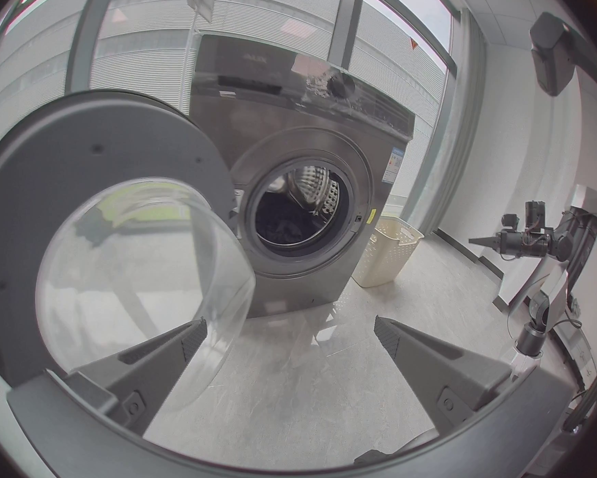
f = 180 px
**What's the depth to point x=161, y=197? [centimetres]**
approximately 16 centimetres

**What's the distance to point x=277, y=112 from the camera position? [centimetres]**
approximately 30 centimetres

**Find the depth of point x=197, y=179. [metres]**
approximately 0.21 metres

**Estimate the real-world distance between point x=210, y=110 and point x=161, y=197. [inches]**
approximately 8 inches

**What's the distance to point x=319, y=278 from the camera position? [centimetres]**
approximately 67 centimetres

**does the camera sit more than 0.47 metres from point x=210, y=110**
no

